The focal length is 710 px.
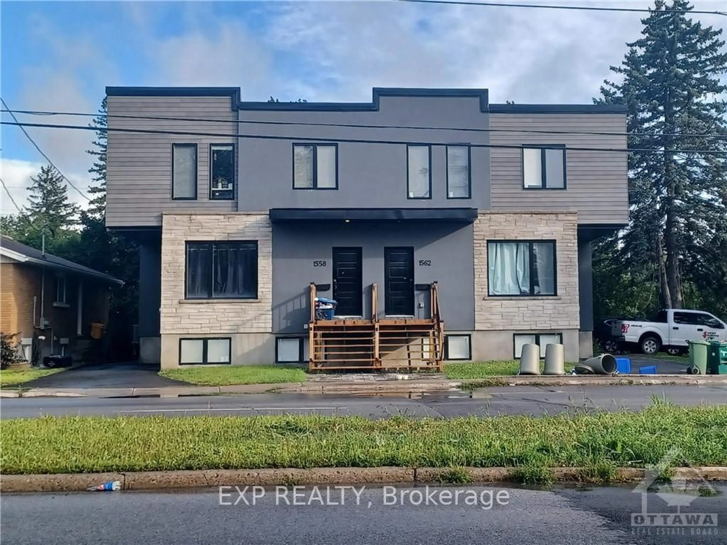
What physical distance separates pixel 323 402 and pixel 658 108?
93.8ft

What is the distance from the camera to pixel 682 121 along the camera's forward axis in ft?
109

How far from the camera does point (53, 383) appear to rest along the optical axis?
18267mm

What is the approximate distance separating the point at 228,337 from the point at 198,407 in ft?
28.8

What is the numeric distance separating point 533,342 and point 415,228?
5.16m

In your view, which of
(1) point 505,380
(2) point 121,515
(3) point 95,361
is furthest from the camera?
(3) point 95,361

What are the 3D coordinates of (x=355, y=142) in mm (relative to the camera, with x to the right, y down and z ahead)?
(-238, -3799, 20875)

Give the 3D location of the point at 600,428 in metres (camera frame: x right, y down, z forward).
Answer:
(2.82, 1.86, 8.52)

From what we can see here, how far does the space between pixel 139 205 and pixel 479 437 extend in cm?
1639

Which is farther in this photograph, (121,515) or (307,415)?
(307,415)

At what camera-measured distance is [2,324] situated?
2320cm

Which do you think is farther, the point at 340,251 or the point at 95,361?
the point at 95,361

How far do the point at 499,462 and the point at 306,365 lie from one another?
14.7 metres

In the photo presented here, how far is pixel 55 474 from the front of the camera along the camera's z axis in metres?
6.95

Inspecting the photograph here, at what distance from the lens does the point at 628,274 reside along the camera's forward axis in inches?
1476

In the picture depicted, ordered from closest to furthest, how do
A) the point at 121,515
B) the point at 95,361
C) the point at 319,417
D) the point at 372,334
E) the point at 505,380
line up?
the point at 121,515 → the point at 319,417 → the point at 505,380 → the point at 372,334 → the point at 95,361

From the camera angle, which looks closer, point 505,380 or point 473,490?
point 473,490

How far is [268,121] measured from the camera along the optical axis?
22000 mm

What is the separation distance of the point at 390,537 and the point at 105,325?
101ft

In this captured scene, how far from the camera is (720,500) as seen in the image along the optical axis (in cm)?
653

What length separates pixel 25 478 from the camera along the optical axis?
22.5 feet

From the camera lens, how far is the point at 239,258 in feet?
72.2

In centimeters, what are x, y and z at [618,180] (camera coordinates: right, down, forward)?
(824, -298, 2312)
